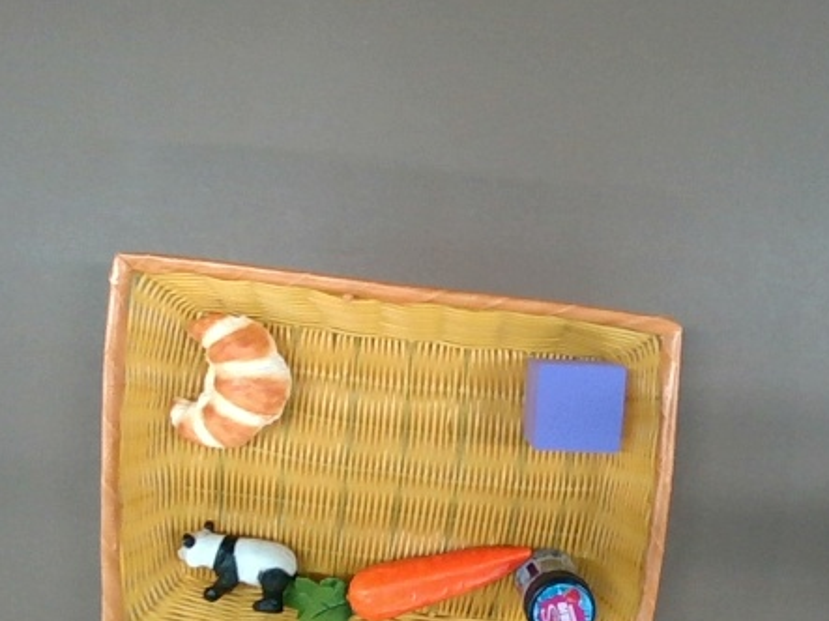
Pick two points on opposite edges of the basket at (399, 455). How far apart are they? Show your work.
Physical size ≈ 39.5 cm
Opposite edges: (103, 448), (666, 513)
Size in the image = sqrt((666 - 103)^2 + (513 - 448)^2) = 567 px
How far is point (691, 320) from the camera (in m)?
0.56
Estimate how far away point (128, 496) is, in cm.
52.3
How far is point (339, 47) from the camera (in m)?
0.54
